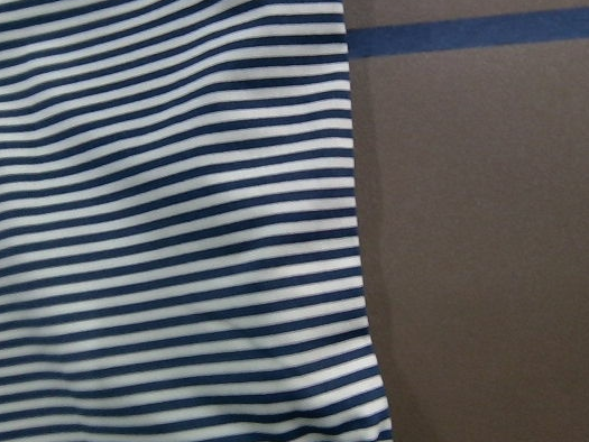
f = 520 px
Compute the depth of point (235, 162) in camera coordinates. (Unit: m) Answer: ~0.171 m
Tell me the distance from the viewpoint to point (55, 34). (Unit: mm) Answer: ~195 mm
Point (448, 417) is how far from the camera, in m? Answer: ~0.160 m
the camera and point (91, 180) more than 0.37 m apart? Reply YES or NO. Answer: NO
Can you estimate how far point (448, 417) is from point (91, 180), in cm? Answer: ~14.3 cm
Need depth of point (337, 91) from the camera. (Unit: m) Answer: ~0.170 m
